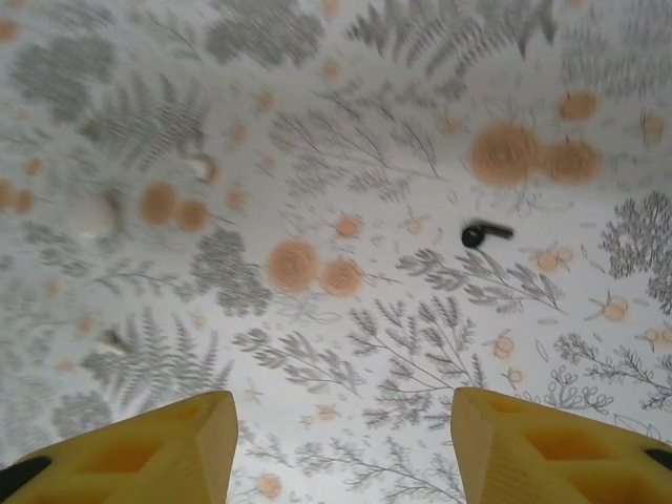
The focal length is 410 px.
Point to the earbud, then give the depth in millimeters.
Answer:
[483,233], 276 millimeters

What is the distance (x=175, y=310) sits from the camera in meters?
0.346

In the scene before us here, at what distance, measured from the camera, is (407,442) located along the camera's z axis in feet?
0.898

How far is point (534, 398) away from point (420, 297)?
0.094 metres

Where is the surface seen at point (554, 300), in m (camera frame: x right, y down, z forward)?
(0.137, 0.031, 0.259)

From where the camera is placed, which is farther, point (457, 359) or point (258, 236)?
point (258, 236)

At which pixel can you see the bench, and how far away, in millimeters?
(316, 158), 326 millimeters

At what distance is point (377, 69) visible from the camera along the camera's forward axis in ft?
1.052

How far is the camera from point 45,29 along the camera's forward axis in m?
0.456

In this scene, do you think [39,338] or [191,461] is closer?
[191,461]

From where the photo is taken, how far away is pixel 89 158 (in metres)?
0.405

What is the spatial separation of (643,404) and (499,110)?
0.674 feet

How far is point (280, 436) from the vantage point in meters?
0.302

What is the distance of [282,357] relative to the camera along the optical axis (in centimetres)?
31.0

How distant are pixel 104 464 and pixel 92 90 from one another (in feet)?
1.499

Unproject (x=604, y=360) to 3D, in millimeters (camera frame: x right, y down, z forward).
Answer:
(161, 66, 246)

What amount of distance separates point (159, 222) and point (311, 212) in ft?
0.482

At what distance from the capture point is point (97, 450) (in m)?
0.067

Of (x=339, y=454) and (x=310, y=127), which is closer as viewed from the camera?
(x=339, y=454)
